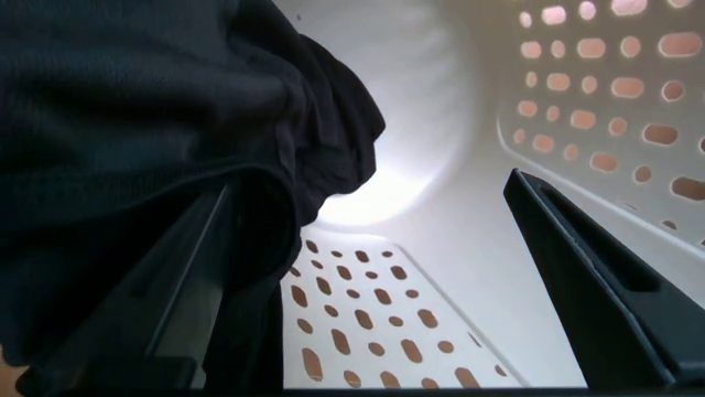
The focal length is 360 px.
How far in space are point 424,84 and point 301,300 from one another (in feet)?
0.903

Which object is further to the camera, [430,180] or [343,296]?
[430,180]

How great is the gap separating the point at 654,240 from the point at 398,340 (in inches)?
8.56

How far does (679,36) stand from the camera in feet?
0.807

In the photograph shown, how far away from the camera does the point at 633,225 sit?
293 millimetres

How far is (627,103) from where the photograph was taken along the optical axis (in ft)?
0.949

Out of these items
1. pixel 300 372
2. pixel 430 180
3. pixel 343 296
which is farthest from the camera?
pixel 430 180

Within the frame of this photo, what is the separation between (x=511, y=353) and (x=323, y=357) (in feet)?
0.526

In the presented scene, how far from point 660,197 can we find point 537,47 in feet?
0.538

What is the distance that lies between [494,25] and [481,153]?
0.135 metres

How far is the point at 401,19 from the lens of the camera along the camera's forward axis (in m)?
0.375

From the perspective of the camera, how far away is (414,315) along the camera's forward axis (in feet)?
1.090

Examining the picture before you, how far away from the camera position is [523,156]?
0.376m

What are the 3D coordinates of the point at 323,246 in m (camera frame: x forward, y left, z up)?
(0.392, 0.032, -0.051)

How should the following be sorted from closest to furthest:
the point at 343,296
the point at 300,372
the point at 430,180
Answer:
the point at 300,372, the point at 343,296, the point at 430,180

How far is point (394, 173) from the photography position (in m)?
0.448

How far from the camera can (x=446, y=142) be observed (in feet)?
1.437

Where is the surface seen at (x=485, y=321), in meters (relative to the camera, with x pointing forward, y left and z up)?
(0.328, -0.122, -0.112)

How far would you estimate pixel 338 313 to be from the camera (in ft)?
0.982

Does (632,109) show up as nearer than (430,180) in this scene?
Yes

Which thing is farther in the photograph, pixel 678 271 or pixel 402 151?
pixel 402 151

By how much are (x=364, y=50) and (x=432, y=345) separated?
300 millimetres

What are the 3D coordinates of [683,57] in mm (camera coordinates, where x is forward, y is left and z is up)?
(250, -233, 100)
